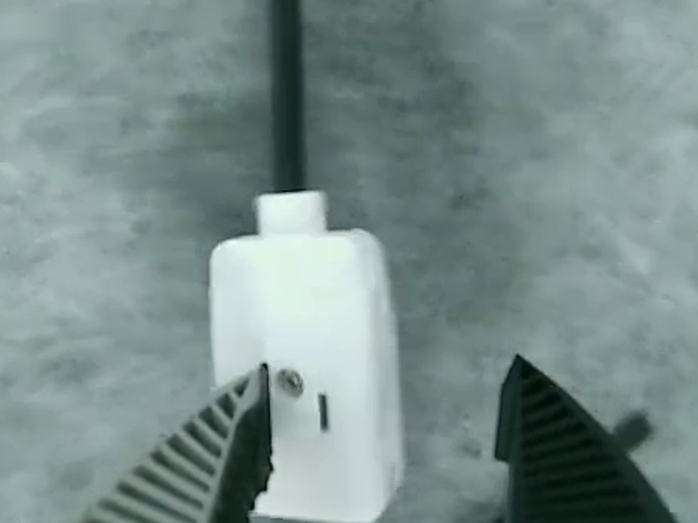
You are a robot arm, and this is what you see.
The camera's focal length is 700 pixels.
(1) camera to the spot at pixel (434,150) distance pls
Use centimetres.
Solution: 13.6 centimetres
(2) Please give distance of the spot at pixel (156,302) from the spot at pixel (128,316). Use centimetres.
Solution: 0.6 centimetres
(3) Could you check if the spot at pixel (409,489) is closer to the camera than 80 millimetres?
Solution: No
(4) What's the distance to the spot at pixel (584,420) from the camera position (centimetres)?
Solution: 10.5 centimetres
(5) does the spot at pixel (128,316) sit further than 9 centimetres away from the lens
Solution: Yes
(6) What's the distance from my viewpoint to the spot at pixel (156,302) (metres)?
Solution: 0.136 metres
